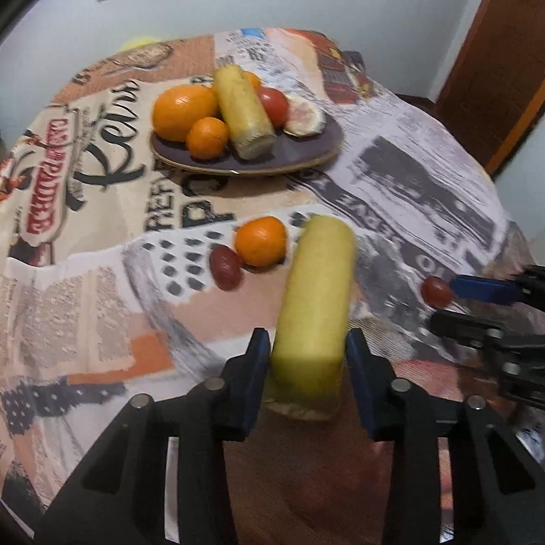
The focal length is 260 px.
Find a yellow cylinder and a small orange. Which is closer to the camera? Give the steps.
Yellow cylinder: pixel (315, 310), depth: about 11.9 cm
Small orange: pixel (261, 247), depth: about 14.7 cm
Depths: 11.9 < 14.7
Closer to the camera: yellow cylinder
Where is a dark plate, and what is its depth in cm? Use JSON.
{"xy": [305, 154], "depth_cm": 21.6}
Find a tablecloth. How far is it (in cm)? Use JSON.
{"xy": [99, 293], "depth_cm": 13.2}
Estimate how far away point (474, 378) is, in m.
0.13
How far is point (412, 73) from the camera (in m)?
1.43
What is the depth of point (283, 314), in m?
0.12
